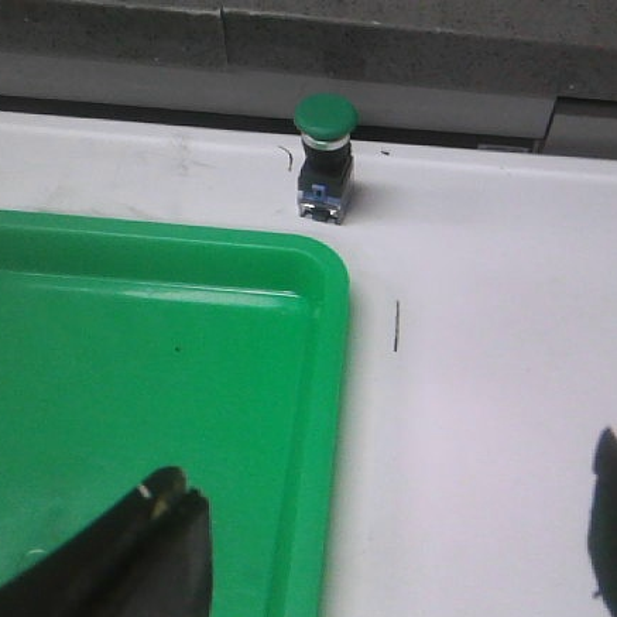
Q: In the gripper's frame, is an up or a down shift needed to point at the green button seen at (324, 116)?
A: up
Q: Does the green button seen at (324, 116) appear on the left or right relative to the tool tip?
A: left
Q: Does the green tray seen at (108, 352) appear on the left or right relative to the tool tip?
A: left
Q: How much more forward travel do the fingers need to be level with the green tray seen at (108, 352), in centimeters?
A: 26.0
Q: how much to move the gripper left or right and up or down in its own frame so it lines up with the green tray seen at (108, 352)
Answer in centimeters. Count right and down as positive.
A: -15.7, 8.1
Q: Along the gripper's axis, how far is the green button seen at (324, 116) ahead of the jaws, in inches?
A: 13.0
